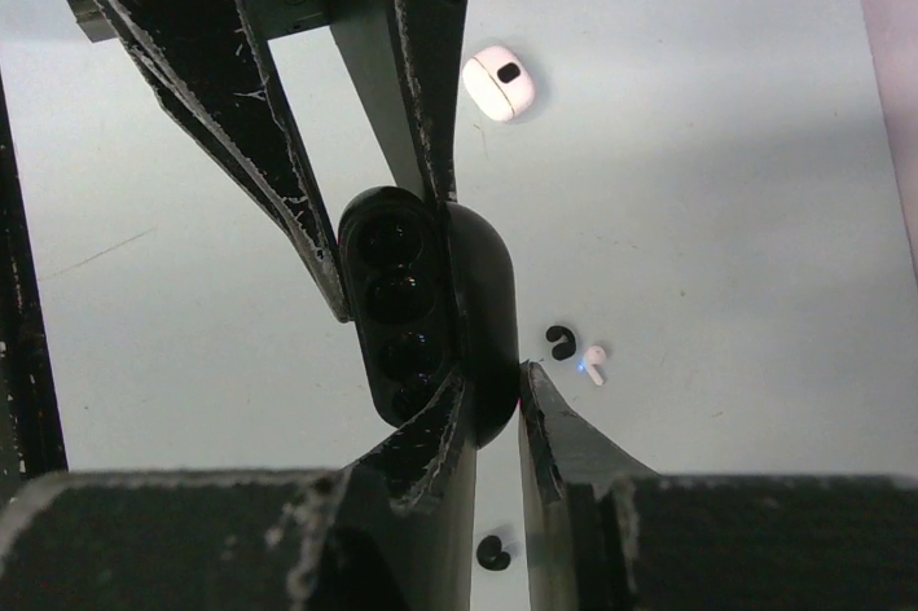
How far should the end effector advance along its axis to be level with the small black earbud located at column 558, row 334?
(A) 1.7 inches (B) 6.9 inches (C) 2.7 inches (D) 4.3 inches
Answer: (B)
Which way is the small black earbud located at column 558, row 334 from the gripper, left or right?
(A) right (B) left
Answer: (A)
